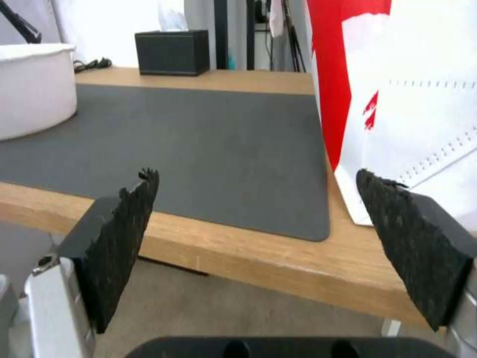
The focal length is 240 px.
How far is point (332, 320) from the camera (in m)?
1.127
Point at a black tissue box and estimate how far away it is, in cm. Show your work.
Pixel: (178, 53)
Endpoints: (137, 54), (208, 52)
Apparent size = √((208 - 137)² + (54 - 52)²) = 71 px
Real size ≈ 22.7 cm
Distance from the camera = focal length · real size / apparent size = 240 · 22.7 / 71 = 76.7 cm
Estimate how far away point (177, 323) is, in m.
1.140
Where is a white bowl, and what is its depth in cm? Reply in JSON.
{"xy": [37, 73], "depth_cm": 38.3}
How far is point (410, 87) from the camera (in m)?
0.197
